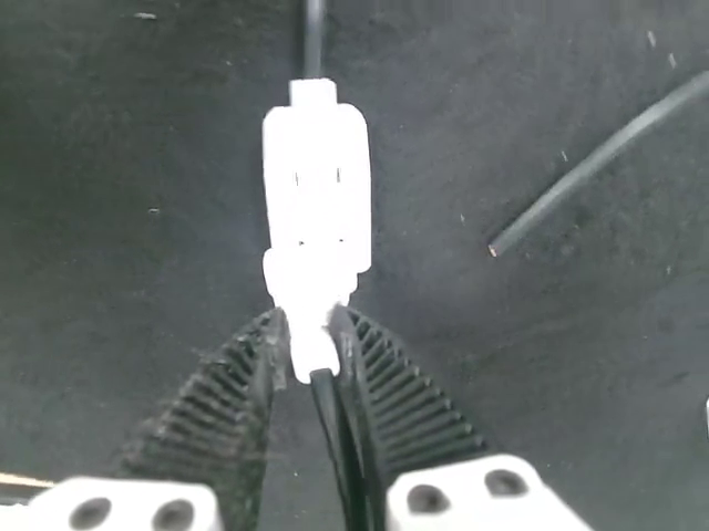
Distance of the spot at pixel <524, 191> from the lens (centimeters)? Approximately 16.7cm
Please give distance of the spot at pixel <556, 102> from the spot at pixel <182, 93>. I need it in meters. Approximately 0.114m
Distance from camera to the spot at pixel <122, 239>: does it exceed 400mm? No
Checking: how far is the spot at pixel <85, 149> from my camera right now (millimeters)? Approximately 151mm
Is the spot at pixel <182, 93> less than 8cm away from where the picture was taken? No
